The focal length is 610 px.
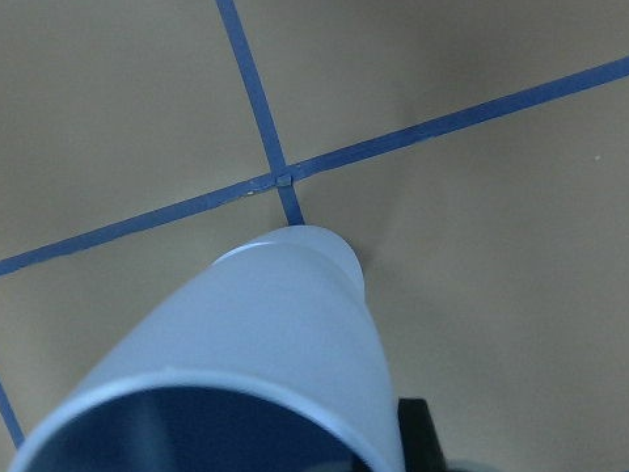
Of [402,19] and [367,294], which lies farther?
[367,294]

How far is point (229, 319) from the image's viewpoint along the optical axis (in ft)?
0.451

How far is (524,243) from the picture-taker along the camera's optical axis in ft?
1.144

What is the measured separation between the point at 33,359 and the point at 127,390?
35.3 centimetres

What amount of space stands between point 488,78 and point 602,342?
6.61 inches

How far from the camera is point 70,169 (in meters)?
0.394

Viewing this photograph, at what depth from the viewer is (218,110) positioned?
0.369m

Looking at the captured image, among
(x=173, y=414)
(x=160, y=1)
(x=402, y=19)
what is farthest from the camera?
(x=160, y=1)

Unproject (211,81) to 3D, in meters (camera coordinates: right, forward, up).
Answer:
(-0.061, 0.366, 0.092)

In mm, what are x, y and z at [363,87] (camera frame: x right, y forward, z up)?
(28, 349, 86)

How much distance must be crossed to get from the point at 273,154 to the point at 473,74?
12.5 centimetres

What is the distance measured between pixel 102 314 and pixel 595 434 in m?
0.319

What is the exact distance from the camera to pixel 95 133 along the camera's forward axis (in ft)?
1.268

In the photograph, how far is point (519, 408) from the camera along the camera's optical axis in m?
0.369

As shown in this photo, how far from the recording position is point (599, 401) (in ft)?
1.176

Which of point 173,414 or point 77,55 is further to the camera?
point 77,55

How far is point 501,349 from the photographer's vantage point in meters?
0.364

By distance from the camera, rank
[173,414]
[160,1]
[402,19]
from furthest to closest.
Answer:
[160,1]
[402,19]
[173,414]

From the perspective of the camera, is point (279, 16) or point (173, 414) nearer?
point (173, 414)

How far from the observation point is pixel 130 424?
163 mm

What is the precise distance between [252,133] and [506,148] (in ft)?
0.490

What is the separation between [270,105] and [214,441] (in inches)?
8.90

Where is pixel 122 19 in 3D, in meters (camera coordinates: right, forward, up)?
(-0.115, 0.369, 0.131)
